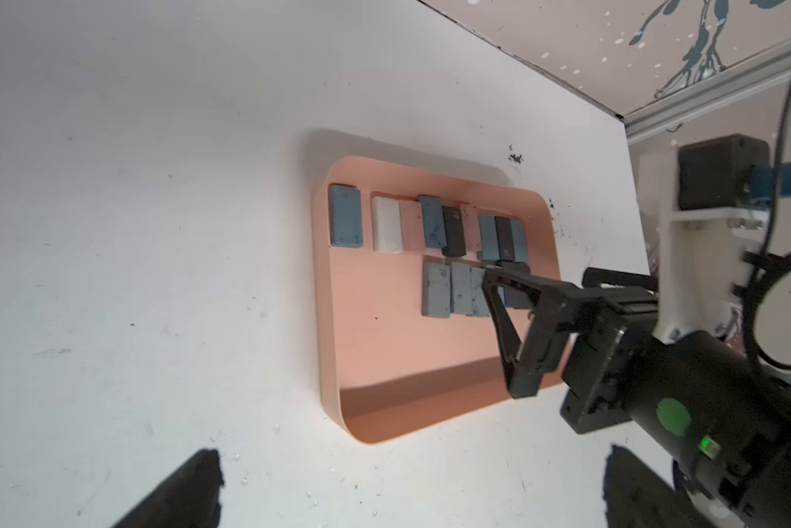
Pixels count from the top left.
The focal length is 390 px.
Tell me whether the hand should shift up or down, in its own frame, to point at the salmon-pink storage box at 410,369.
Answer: down
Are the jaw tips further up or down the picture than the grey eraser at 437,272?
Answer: down
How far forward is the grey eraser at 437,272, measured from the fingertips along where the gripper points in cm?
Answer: 24.0 cm
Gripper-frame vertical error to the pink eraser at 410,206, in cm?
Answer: down: 4.3 cm
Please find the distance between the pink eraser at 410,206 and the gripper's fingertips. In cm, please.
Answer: 26.8 cm
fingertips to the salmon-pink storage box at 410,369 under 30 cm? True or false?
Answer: true
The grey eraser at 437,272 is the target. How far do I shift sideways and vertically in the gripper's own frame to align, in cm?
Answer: right: 2.5 cm and down: 9.2 cm
